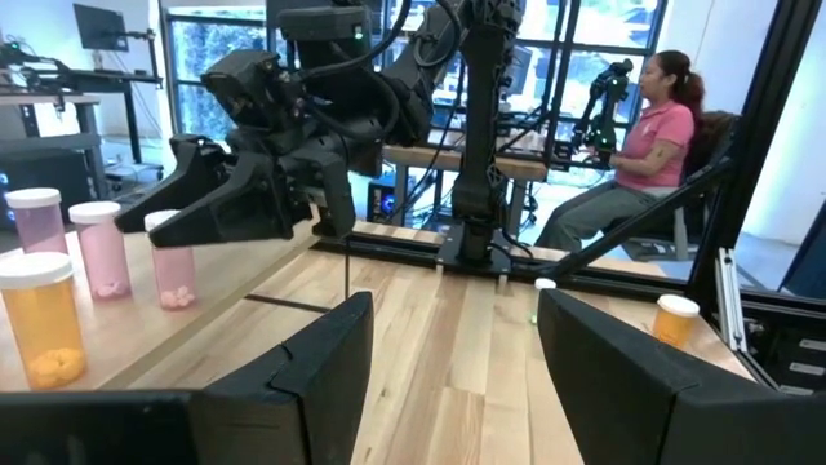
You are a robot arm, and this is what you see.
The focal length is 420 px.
If the gripper moves right, does it get farther from the pink medicine bottle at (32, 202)? (yes/no)
=> Yes.
With the camera as the reference point, is the white cap at (41, 269) closer or farther than the pink medicine bottle?
=> closer
If we want the gripper closer to the white cap at (41, 269), do we nudge it right or left?
=> left
